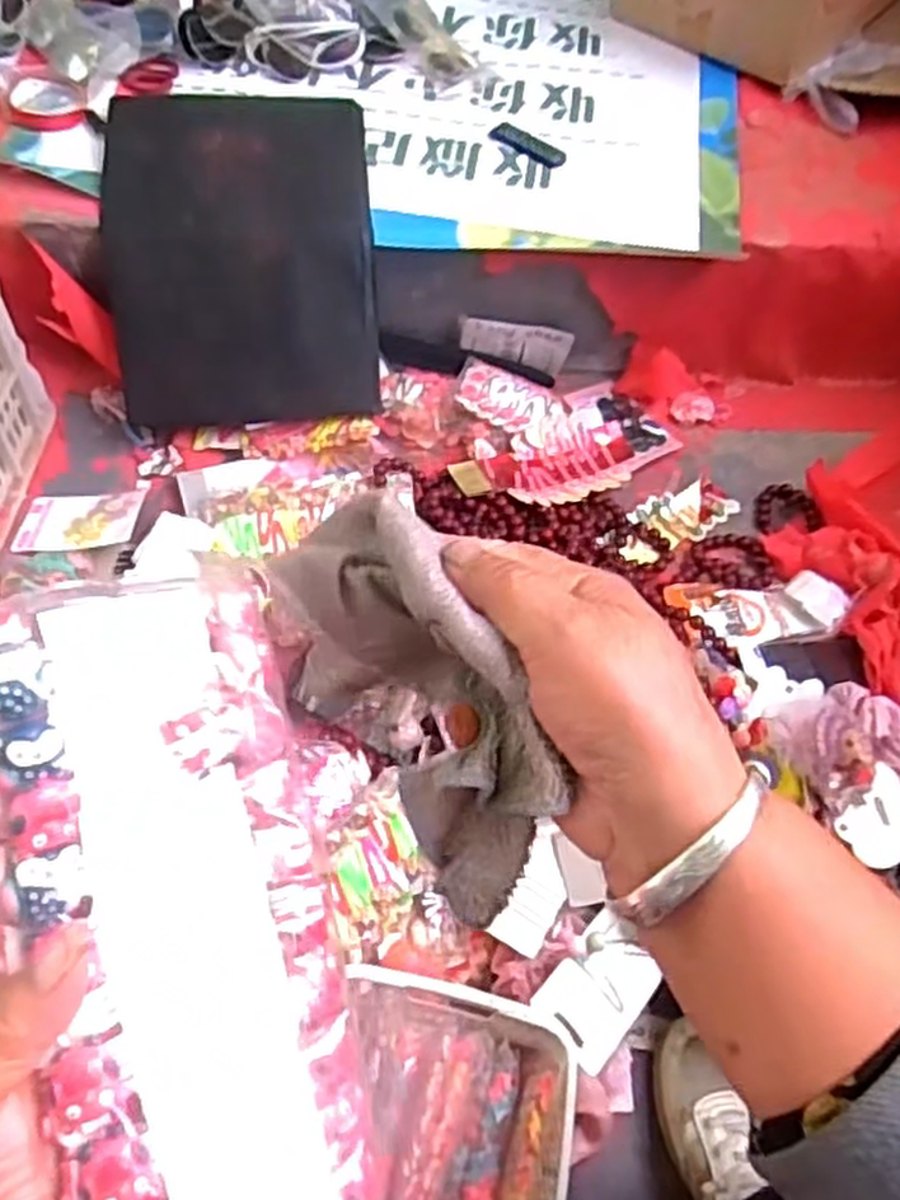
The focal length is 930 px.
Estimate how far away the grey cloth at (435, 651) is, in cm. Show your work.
Opposite edges: (270, 560), (512, 892)
True size ≈ 14.2 cm
Size in pixels = √((512 - 270)² + (892 - 560)²) = 411 px
Distance = focal length · true size / size in pixels = 930 · 14.2 / 411 = 32.1 cm
